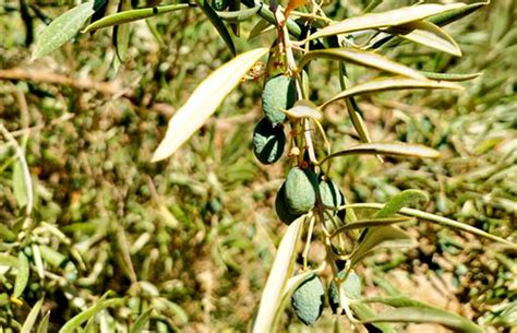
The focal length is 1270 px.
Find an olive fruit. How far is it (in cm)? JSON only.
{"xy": [278, 97], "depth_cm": 49.5}
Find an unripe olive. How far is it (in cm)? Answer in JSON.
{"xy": [309, 300], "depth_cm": 50.2}
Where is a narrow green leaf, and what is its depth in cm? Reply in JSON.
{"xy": [391, 87], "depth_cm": 46.6}
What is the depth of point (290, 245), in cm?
48.6
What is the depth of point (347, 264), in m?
0.521
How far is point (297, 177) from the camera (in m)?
0.495
